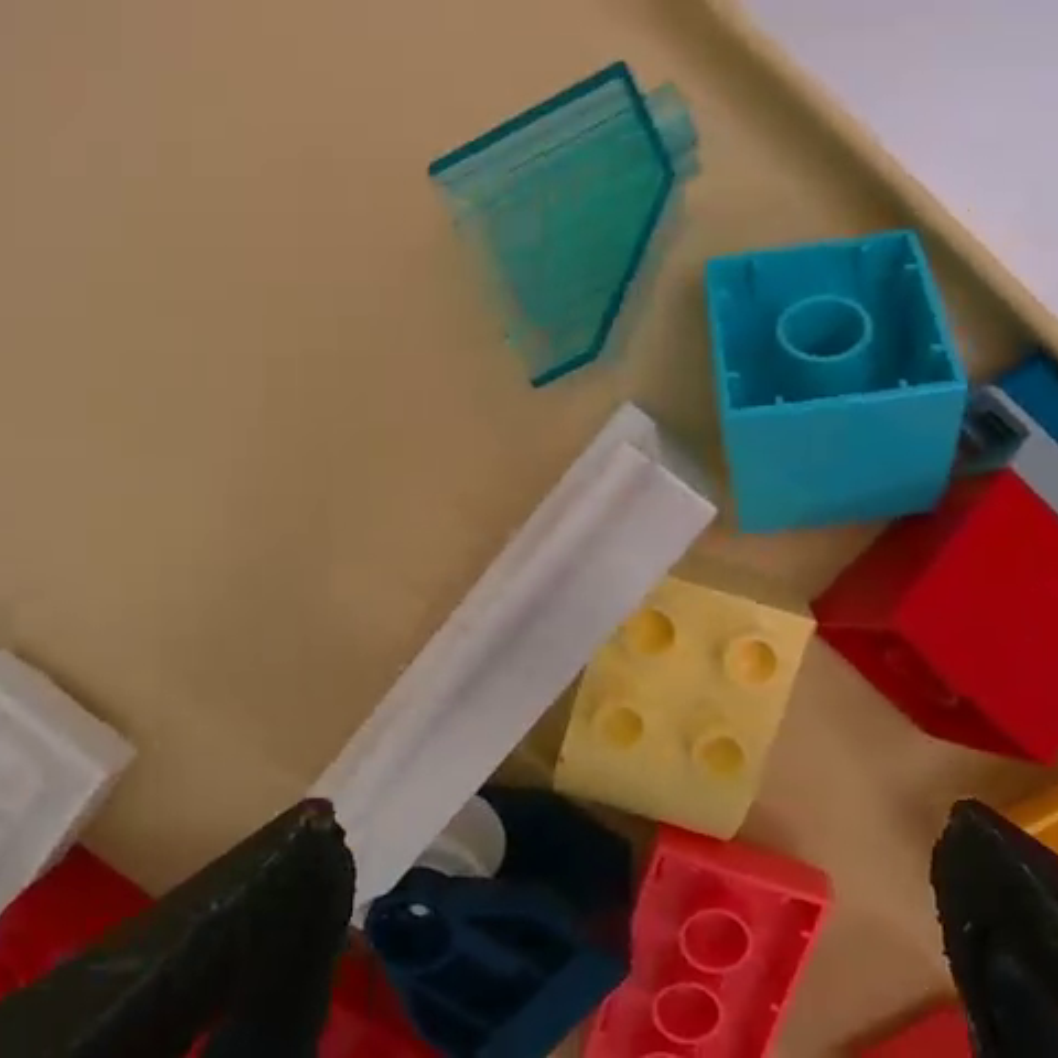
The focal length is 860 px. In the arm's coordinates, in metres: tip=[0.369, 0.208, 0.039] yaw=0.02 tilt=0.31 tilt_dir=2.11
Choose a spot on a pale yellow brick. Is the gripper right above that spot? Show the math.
Pale yellow brick: pixel (684, 704)
Spot straight below the gripper: (680, 706)
Error right in the image ≈ 0.000 m
Error up in the image ≈ 0.001 m
Image right, in the arm's axes = (cos(yaw), sin(yaw)) = (cos(0.02), sin(0.02)) = (1.000, 0.020)
Image up, in the arm's axes = (-sin(yaw), cos(yaw)) = (-0.020, 1.000)
Move = error right × image right + error up × image up = 0.000 × (1.000, 0.020) + 0.001 × (-0.020, 1.000) = (0.000, 0.001) m
New position = tip + move = (0.369, 0.208) + (0.000, 0.001) = (0.369, 0.209) m
Length of the move = √(0.000² + 0.001²) = 0.001 m
Lined up (within 0.02 m)? 0.001 < 0.02, so yes
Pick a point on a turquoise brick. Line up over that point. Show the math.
Turquoise brick: pixel (832, 375)
Spot straight below the gripper: (680, 706)
Error right in the image ≈ 0.021 m
Error up in the image ≈ 0.052 m
Image right, in the arm's axes = (cos(yaw), sin(yaw)) = (cos(0.02), sin(0.02)) = (1.000, 0.020)
Image up, in the arm's axes = (-sin(yaw), cos(yaw)) = (-0.020, 1.000)
Move = error right × image right + error up × image up = 0.021 × (1.000, 0.020) + 0.052 × (-0.020, 1.000) = (0.020, 0.052) m
New position = tip + move = (0.369, 0.208) + (0.020, 0.052) = (0.389, 0.260) m
Length of the move = √(0.020² + 0.052²) = 0.056 m
Lined up to begin with (within 0.02 m)? 0.056 ≥ 0.02, so no
